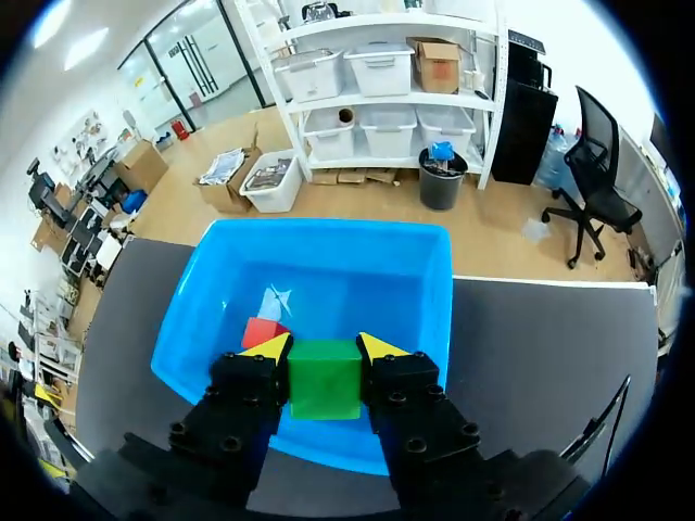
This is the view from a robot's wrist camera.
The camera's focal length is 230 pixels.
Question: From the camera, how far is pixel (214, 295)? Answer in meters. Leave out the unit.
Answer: 0.223

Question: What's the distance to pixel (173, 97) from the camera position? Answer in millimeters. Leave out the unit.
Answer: 2337

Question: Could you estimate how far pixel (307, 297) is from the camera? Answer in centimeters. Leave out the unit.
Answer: 22.0

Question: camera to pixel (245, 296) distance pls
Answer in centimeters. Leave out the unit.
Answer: 23.7

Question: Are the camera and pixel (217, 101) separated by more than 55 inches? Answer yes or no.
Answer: Yes

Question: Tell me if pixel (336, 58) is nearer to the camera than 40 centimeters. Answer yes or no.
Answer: No

